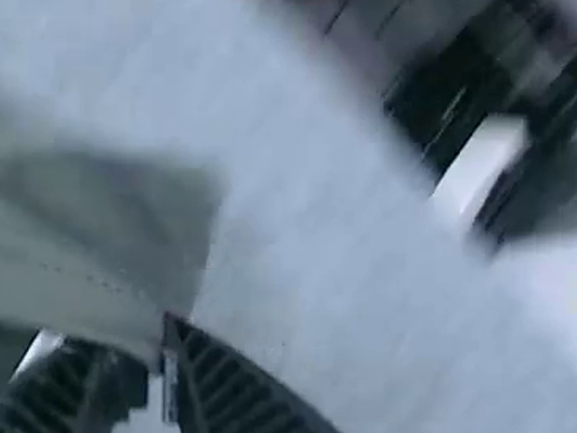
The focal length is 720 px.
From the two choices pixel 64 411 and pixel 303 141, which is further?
pixel 303 141

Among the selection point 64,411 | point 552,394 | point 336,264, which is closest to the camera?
point 64,411

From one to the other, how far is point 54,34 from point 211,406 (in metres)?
0.214

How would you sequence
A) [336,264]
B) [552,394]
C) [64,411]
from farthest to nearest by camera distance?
[552,394], [336,264], [64,411]

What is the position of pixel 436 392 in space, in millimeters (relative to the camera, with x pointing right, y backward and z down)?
(67, -341, 81)

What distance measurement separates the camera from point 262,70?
12.74 inches

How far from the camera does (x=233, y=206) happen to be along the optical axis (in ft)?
0.997

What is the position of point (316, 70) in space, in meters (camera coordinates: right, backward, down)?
(0.012, -0.338, -0.067)

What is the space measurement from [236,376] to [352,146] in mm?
238

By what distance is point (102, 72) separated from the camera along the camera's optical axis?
285 mm

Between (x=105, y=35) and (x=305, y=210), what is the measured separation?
0.113 meters

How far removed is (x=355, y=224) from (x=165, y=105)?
0.337ft

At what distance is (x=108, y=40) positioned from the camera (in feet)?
0.948

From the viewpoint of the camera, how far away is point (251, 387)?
0.366ft

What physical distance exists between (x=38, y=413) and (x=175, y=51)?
226 millimetres

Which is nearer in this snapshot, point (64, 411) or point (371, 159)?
point (64, 411)

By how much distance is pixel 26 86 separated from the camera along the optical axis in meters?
0.268

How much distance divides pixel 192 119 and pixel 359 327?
0.386 feet

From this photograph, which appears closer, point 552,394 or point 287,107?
point 287,107

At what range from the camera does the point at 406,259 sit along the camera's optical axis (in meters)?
0.346

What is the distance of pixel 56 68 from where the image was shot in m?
0.275

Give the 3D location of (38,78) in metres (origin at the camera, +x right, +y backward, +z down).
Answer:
(-0.096, -0.271, -0.054)

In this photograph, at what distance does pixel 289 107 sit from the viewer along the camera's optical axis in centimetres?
32.8
